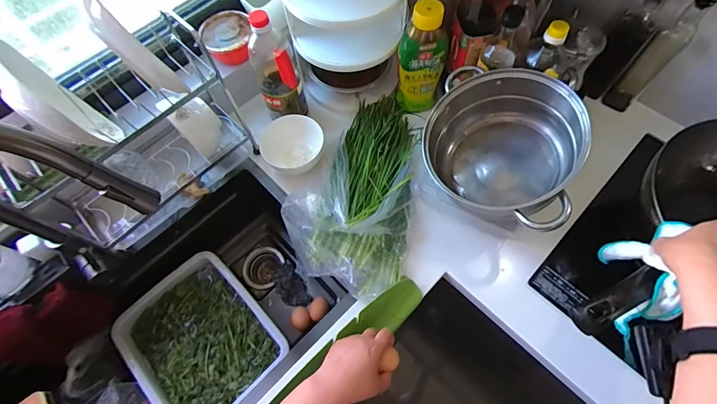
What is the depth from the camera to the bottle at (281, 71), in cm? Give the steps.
Edges: (255, 9), (292, 114)
Physical size parallel to the image plane ≈ 21.7 cm
Size in pixels = √((292 - 255)² + (114 - 9)²) = 111 px
Focal length ≈ 360 px
Distance from the camera = focal length × physical size / size in pixels = 360 × 21.7 / 111 = 70.4 cm
